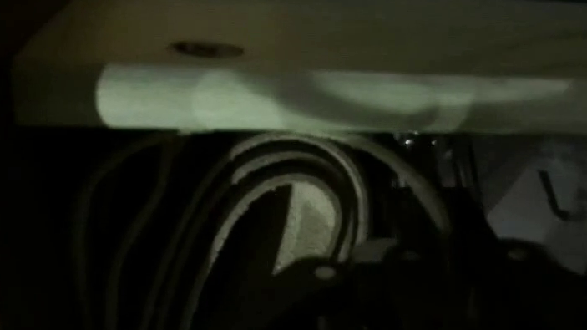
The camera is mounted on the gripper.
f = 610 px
**How far is point column 325, row 202 from where the picture was taken? (in m) Number only.**
0.179

**What is the distance between point column 468, row 117 and point column 84, row 113, measured point to point? (in m) Number only.**
0.076

**What's farther from the viewpoint: point column 288, row 297 or point column 149, row 208?**
point column 149, row 208

**Range to point column 217, row 10? (in m) Number only.**
0.169

**Depth of point column 468, row 117 from the viewer? (in m) Number only.**
0.127

**How far is point column 331, row 196 from where the picture was taken? (in m) Number only.**
0.174

